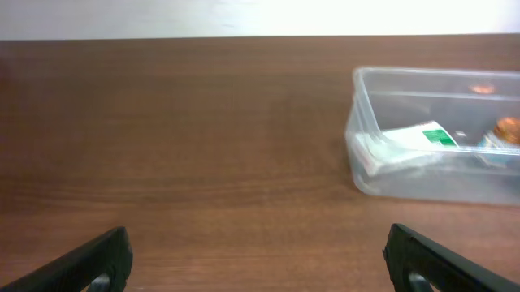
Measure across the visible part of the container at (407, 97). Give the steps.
Real size ≈ 15.8 cm
Edge pixels: (431, 198), (436, 70)
Apparent size = sqrt((436 - 431)^2 + (198 - 70)^2) = 128 px
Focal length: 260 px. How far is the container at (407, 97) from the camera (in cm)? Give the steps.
Distance = focal length * real size / apparent size = 260 * 15.8 / 128 = 32.1 cm
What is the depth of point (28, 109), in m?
0.418
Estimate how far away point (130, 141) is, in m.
0.371
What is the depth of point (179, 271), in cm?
25.6
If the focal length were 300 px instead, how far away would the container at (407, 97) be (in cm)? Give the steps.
Distance = focal length * real size / apparent size = 300 * 15.8 / 128 = 37.0 cm
